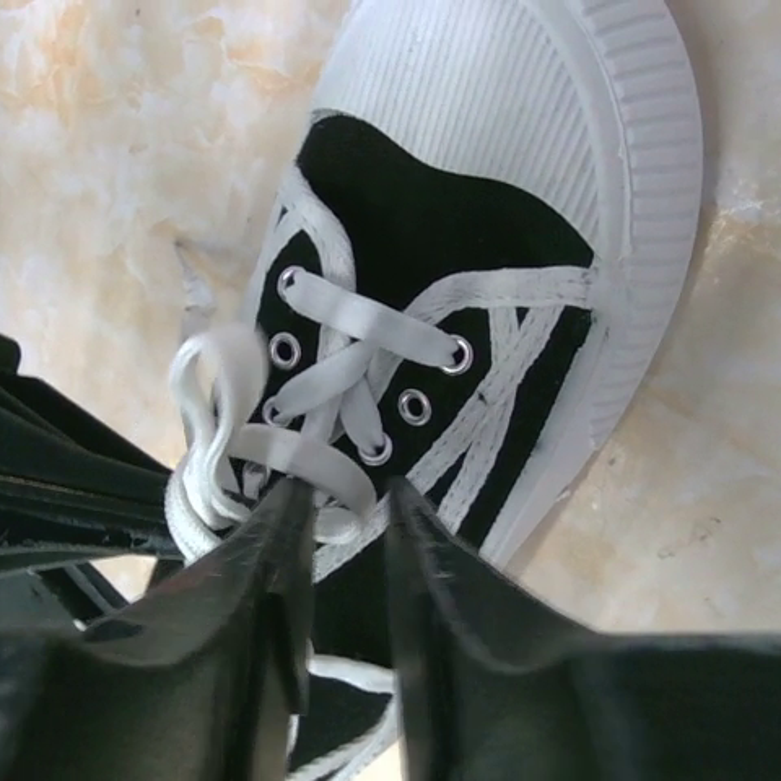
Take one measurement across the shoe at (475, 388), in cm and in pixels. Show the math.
True span ~ 9.1 cm
Endpoints: (253, 276), (596, 449)
Span in the image = sqrt((596 - 253)**2 + (449 - 276)**2) = 384 px
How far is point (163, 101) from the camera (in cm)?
24.5
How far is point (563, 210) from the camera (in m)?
0.136
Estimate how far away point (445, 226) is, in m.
0.150
